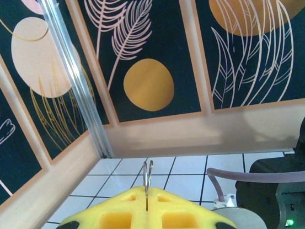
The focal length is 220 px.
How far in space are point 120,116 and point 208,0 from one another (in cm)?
47.1

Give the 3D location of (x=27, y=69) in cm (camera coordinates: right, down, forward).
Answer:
(-36.2, -13.1, 61.6)

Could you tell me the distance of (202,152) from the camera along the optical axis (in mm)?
774

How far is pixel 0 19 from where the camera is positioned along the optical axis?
55.7 cm

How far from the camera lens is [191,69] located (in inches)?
26.59

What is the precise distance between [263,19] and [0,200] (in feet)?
2.59

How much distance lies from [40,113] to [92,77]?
0.23m

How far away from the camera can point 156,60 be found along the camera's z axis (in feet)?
2.28

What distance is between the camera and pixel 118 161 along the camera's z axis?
30.37 inches

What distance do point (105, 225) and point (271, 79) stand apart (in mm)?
666

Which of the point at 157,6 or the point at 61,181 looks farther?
the point at 61,181

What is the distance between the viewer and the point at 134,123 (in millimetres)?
811

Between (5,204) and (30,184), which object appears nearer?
(5,204)

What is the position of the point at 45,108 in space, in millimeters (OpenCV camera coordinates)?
(-331, -19, 659)

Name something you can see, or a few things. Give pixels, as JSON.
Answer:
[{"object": "keyring", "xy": [147, 175]}]

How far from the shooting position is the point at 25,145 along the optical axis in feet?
1.89

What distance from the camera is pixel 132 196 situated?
8.1cm

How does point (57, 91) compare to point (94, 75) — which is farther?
point (94, 75)
